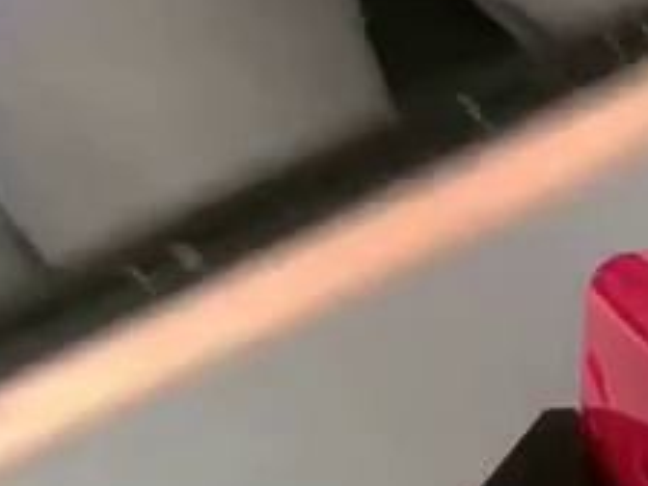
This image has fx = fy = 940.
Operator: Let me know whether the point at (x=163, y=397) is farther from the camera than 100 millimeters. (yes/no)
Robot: Yes.
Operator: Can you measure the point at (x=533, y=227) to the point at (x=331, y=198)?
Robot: Around 46 millimeters.
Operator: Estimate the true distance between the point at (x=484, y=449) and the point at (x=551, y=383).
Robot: Around 21 millimeters.
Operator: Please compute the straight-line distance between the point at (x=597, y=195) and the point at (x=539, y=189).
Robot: Around 14 millimeters.
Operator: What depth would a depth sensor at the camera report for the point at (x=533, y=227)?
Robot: Around 212 millimeters.
